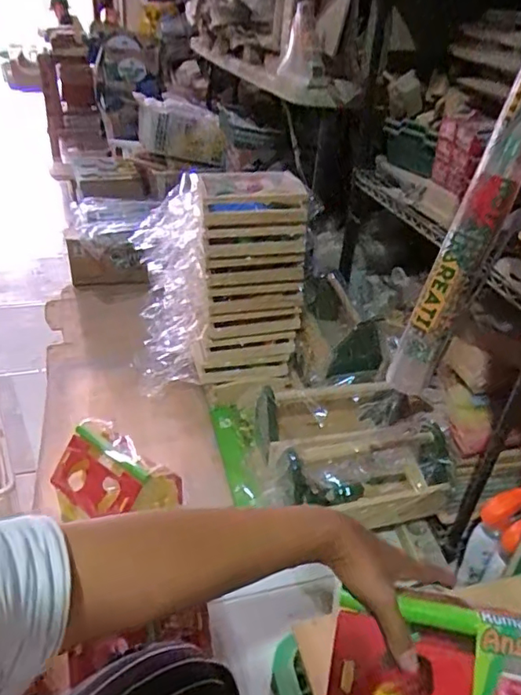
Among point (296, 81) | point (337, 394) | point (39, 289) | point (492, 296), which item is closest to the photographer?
point (492, 296)

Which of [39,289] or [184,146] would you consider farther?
[184,146]

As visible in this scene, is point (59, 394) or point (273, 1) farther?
point (273, 1)

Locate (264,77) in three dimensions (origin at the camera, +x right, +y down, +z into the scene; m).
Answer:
(0.012, -0.911, 1.845)

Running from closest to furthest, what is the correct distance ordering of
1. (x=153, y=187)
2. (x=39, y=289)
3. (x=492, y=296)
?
(x=492, y=296) < (x=39, y=289) < (x=153, y=187)

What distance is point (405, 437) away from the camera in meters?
1.048

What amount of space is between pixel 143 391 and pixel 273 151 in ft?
3.055

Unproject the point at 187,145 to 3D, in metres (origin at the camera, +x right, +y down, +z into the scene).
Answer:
(-0.289, -0.804, 2.180)

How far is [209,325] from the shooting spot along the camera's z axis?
4.404 feet

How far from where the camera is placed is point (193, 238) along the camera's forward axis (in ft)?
4.106

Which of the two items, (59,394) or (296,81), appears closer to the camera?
(296,81)

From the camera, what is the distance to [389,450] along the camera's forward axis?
1040 millimetres

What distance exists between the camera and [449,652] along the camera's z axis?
456 millimetres

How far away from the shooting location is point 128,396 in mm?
1459

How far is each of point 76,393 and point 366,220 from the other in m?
1.059

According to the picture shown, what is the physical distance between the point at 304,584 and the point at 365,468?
0.802 feet

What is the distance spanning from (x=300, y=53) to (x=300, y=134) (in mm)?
233

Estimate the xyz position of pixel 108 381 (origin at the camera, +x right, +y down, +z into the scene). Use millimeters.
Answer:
(-419, 94, 1511)

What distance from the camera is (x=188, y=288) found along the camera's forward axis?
1306 millimetres

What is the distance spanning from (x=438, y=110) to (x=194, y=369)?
32.26 inches

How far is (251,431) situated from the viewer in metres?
1.368

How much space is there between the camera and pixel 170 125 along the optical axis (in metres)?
2.141

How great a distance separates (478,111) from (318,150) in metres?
0.534
